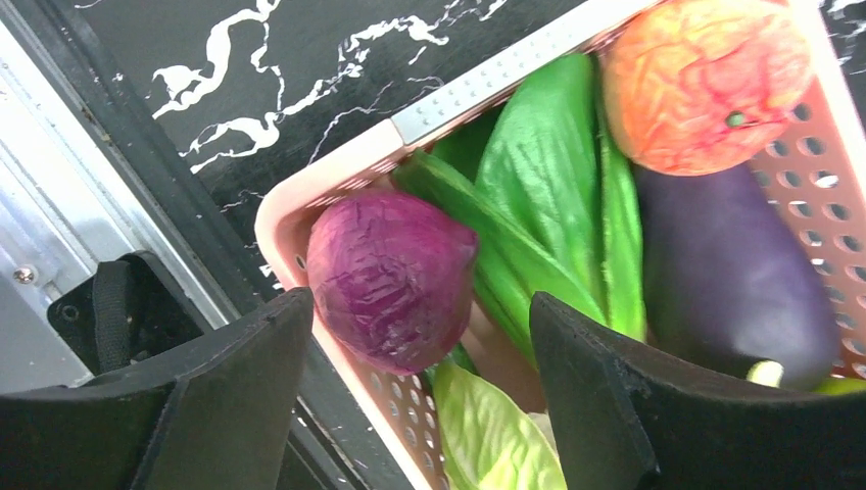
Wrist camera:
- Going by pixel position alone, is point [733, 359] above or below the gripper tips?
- below
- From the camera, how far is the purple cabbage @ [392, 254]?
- 14.6 cm
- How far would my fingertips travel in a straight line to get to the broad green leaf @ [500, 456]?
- 6.3 cm
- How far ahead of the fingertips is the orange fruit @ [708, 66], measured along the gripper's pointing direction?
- 5.5 cm
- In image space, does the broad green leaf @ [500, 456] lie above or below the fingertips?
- below
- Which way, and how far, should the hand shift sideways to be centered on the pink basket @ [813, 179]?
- 15.9 cm to the right
